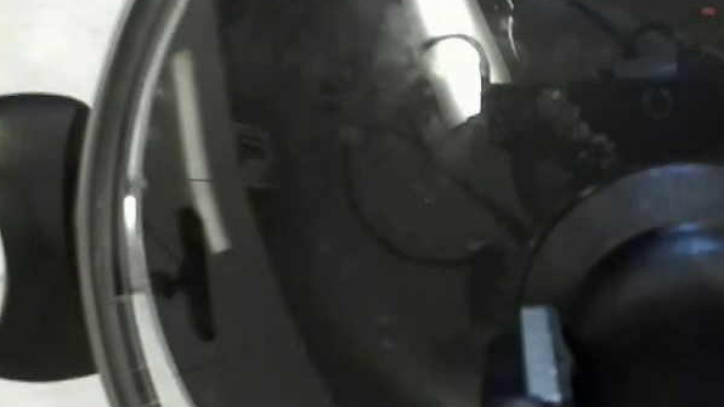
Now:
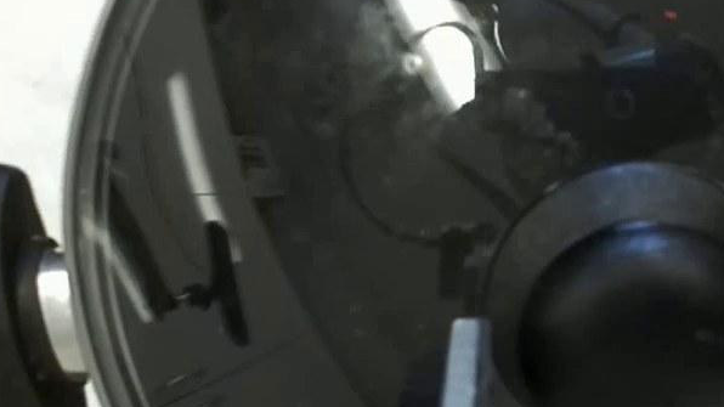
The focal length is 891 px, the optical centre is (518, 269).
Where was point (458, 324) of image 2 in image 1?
moved
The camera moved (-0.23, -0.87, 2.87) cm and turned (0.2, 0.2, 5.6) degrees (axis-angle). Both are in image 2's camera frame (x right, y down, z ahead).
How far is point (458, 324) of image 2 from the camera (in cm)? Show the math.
Same point in image 1: it moved, so can't triangulate
Depth by eye ≈ 15.5 cm
